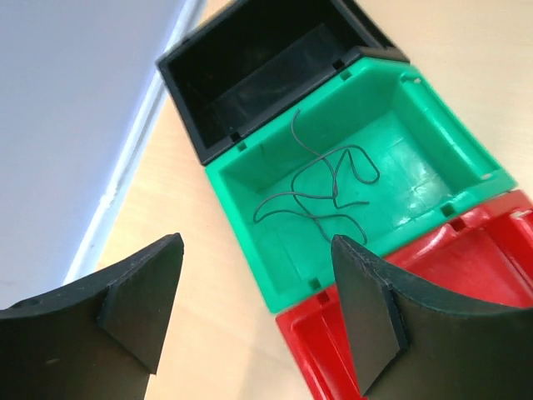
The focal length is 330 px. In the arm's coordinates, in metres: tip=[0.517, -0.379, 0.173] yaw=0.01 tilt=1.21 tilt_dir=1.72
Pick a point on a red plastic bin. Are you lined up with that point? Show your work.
Red plastic bin: at (478, 256)
Spot straight below the gripper: (324, 268)
Offset right in the image ≈ 0.117 m
Offset up in the image ≈ 0.003 m
Image right, in the arm's axes = (cos(yaw), sin(yaw)) = (cos(0.01), sin(0.01)) = (1.000, 0.010)
Image up, in the arm's axes = (-sin(yaw), cos(yaw)) = (-0.010, 1.000)
Move = offset right · image right + offset up · image up = 0.117 · (1.000, 0.010) + 0.003 · (-0.010, 1.000) = (0.117, 0.004) m
Goal = tip + move = (0.517, -0.379) + (0.117, 0.004) = (0.634, -0.375) m
Distance to move = √(0.117² + 0.004²) = 0.117 m
Lined up (within 0.02 m)? 0.117 ≥ 0.02, so no
